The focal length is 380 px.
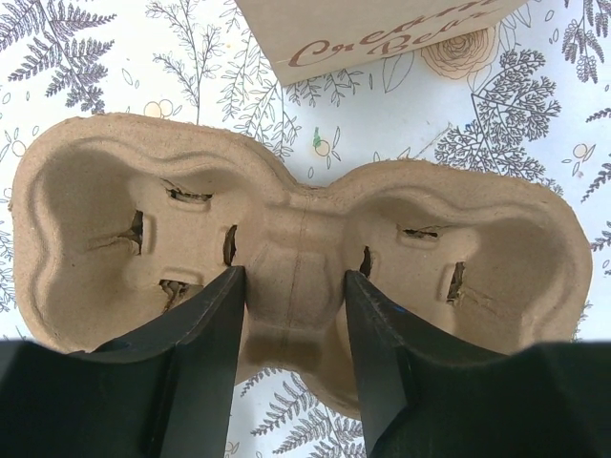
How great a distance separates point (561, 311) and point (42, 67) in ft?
0.882

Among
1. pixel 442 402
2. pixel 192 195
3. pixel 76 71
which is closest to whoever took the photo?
pixel 442 402

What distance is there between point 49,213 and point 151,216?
0.041m

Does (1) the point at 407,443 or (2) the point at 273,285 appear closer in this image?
(1) the point at 407,443

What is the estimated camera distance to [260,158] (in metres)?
0.130

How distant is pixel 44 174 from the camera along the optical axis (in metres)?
0.134

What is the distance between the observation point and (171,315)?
0.094 m

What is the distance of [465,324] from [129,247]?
6.16 inches

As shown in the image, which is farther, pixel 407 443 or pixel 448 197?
pixel 448 197

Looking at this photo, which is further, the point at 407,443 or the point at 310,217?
the point at 310,217

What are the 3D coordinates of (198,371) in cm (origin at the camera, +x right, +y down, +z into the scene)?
(-2.2, 3.0, 8.1)

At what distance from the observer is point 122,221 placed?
167 mm

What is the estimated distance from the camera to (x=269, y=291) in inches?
5.45

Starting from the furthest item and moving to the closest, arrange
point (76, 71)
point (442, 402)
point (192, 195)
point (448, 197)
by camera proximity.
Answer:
point (76, 71) → point (192, 195) → point (448, 197) → point (442, 402)

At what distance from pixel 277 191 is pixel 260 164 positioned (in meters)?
0.011

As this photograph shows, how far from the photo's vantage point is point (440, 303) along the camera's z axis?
0.173 meters

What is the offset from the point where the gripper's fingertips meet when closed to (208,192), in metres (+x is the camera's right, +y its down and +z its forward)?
(-0.037, -0.035, 0.012)

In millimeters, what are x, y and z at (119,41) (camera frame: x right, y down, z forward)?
(-94, -100, 194)

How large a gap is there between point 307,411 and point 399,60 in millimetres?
213

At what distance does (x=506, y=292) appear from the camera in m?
0.153

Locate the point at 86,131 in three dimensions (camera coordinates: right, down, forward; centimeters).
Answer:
(-7.4, -3.5, 12.9)

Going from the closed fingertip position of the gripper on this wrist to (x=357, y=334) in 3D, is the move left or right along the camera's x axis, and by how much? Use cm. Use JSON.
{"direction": "right", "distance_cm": 2.0}

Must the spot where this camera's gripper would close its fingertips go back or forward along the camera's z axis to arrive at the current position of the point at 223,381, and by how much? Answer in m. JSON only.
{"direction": "back", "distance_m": 0.040}

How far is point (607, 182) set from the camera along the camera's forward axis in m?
0.204

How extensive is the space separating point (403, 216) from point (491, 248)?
0.042 metres

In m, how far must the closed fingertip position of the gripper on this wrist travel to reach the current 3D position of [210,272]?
0.043

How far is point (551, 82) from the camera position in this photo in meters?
0.194
